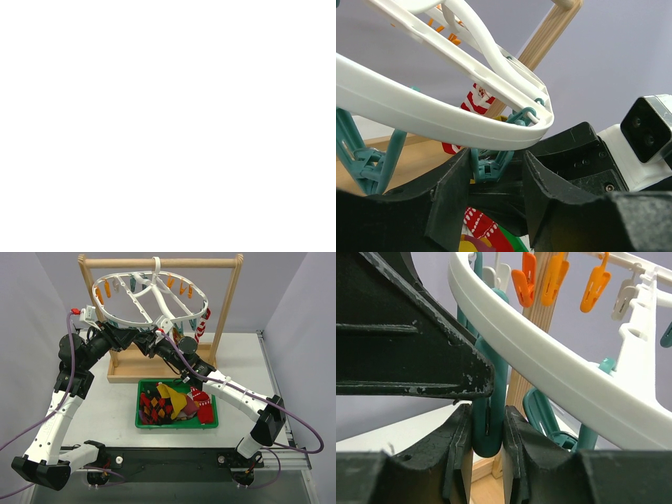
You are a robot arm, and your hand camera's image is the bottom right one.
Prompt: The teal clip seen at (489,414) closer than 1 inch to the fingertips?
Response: nope

